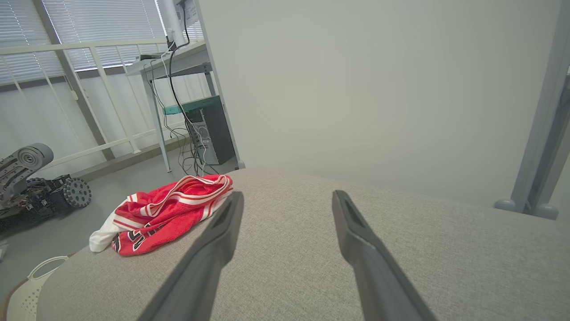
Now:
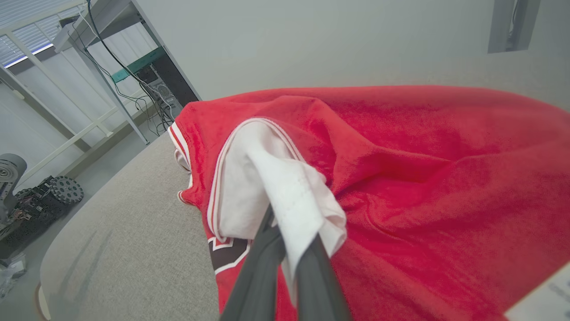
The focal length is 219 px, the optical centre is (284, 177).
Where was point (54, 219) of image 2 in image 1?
[51, 216]
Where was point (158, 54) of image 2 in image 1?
[210, 102]
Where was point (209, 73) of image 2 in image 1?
[254, 135]
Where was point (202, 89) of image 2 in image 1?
[242, 145]
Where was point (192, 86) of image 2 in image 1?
[233, 137]
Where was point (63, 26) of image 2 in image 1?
[142, 59]
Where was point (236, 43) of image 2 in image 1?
[287, 121]
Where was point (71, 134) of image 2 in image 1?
[103, 142]
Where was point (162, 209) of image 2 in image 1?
hidden
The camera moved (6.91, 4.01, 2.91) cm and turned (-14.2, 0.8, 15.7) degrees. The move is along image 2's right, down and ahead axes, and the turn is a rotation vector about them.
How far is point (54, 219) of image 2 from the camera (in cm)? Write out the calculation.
Match in image 1: (51, 216)
Lens distortion: too large to triangulate
Depth by eye ≈ 140.7 cm
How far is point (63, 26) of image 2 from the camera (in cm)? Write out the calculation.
Match in image 1: (142, 59)
Lens distortion: too large to triangulate
Depth by eye ≈ 95.1 cm
